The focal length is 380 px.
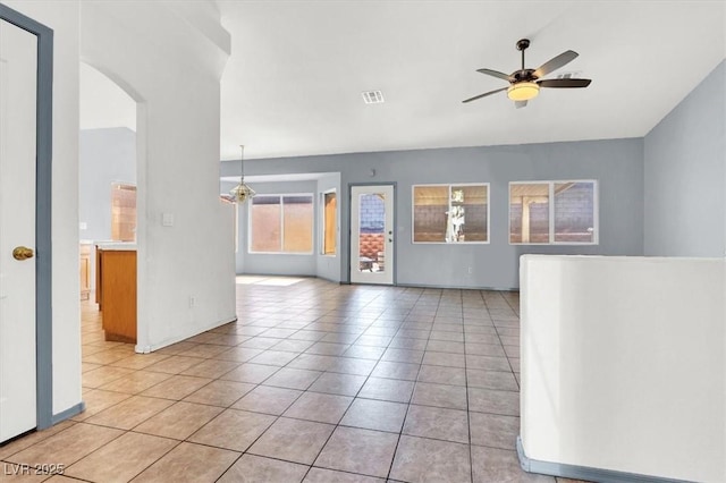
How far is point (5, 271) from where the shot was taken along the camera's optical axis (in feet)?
5.87

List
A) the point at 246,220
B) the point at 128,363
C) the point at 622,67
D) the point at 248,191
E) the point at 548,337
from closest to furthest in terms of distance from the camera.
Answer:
the point at 548,337
the point at 128,363
the point at 622,67
the point at 248,191
the point at 246,220

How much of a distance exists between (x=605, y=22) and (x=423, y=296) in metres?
4.38

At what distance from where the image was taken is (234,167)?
8938 mm

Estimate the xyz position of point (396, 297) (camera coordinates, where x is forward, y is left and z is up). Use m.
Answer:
(6.29, -0.56, -0.94)

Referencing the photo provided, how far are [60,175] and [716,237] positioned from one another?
6.13 meters

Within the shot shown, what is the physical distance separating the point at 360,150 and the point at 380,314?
13.4ft

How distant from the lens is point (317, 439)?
1.84 m

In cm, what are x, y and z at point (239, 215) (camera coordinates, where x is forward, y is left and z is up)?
(1000, 327, 68)

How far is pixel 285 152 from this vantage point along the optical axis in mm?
8117

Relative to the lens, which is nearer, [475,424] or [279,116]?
[475,424]

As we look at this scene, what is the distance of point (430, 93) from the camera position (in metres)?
4.97

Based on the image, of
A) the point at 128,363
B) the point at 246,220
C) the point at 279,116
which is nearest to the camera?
the point at 128,363

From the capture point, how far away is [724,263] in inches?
54.3

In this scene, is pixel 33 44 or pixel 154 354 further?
pixel 154 354

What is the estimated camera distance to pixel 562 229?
7141 mm

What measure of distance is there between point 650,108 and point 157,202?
6.43 metres

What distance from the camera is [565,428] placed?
1.54 metres

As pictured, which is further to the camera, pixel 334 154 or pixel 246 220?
pixel 246 220

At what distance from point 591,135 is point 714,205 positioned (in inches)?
109

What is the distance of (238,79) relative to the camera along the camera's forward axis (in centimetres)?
462

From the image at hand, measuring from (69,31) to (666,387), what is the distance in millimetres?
3346

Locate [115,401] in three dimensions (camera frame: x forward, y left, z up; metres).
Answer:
(2.25, 1.48, -0.96)
